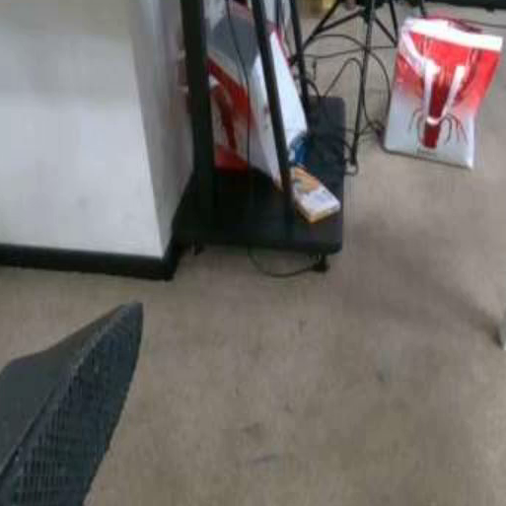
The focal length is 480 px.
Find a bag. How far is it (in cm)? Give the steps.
Pixel: (444, 69)
Edges: (394, 79), (482, 98)
Apparent size = √((482 − 394)² + (98 − 79)²) = 90 px
Physical size ≈ 25.9 cm
Distance from the camera = focal length × physical size ÷ apparent size = 480 × 25.9 ÷ 90 = 138.1 cm
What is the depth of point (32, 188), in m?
1.032
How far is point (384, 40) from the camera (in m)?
2.158
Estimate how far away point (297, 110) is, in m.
1.212
